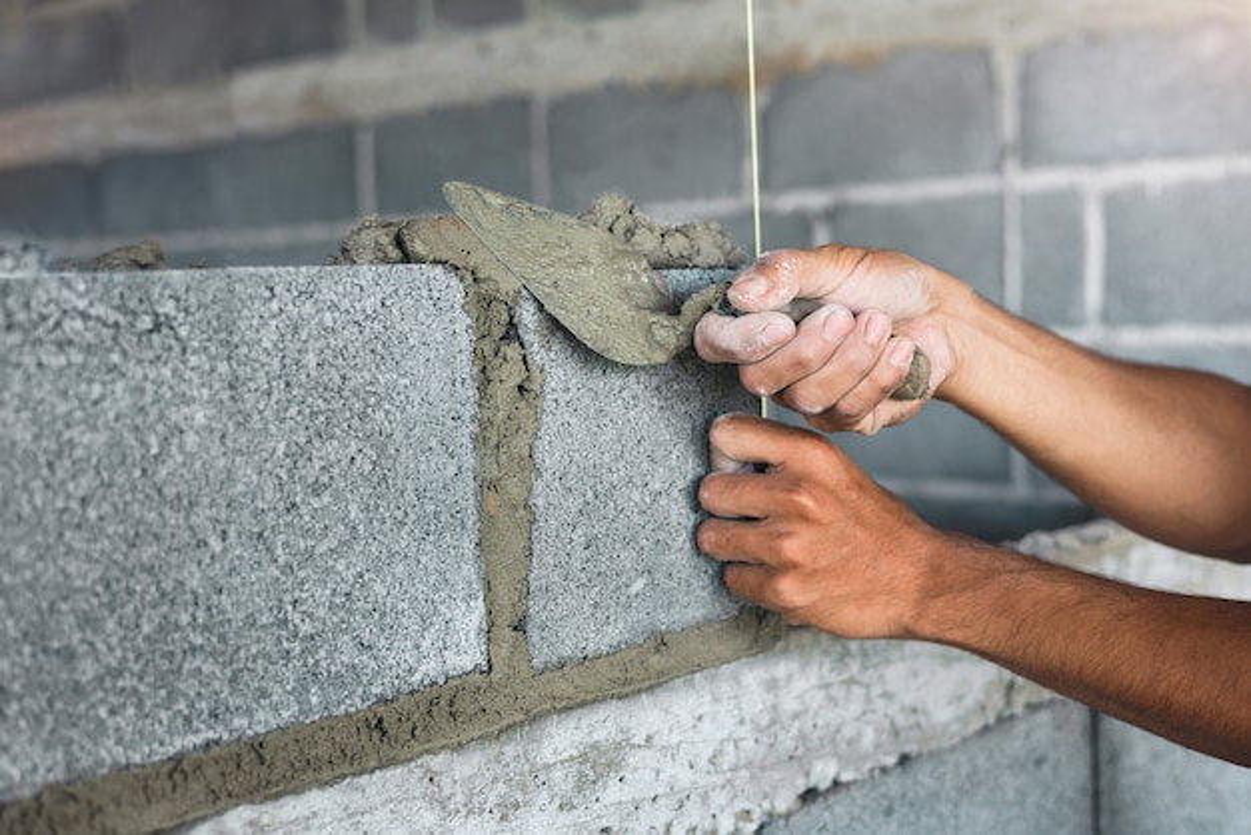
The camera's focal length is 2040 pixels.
quick q: the trowel handle under 70 in from the cam?
Answer: Yes
Looking from the camera, how much further away is point (438, 488) than point (62, 308)?
Answer: About 4.8 in
Tell me the distance from the viewpoint to the trowel.
Answer: About 36.5 in
In this picture, how far from the camera is point (638, 662)?
Answer: About 38.2 in
